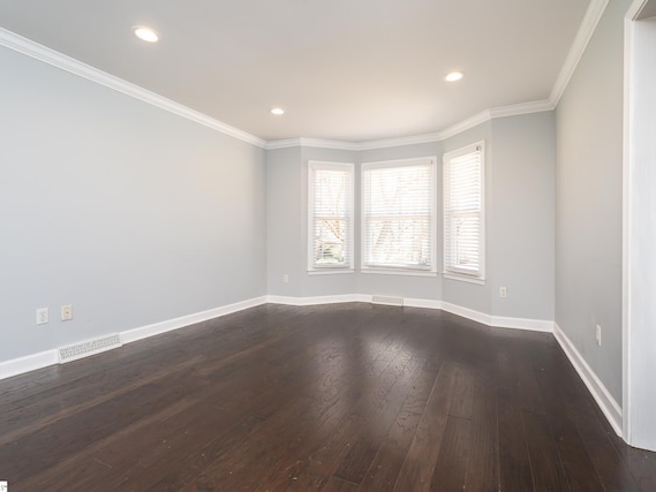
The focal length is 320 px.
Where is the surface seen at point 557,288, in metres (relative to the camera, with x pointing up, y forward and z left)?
(-0.46, 3.31, -2.46)

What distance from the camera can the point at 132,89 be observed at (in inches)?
131

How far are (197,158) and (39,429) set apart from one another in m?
3.08

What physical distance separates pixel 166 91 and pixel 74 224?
161 centimetres

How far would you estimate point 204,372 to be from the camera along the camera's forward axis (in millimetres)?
2620

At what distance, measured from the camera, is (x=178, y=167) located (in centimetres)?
386

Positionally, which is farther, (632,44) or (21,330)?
(21,330)

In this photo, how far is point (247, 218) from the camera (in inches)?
193

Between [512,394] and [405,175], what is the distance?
3.51 m

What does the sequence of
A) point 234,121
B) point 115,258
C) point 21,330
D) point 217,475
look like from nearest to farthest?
point 217,475, point 21,330, point 115,258, point 234,121

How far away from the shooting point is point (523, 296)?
361cm

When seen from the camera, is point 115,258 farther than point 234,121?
No

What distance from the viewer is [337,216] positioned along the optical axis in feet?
17.2

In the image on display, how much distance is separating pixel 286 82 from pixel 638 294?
3.16 metres

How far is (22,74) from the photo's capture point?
8.67 feet

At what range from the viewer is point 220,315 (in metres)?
4.42

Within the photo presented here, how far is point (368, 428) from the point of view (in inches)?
70.7

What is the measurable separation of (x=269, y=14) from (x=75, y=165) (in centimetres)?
215

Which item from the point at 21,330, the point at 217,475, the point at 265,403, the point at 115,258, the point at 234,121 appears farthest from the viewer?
the point at 234,121

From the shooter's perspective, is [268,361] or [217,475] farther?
[268,361]

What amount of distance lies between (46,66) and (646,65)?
13.5ft

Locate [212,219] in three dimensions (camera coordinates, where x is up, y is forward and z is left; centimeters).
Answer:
(35, 433, 151)

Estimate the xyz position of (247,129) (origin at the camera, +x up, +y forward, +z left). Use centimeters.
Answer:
(166, 464, 114)
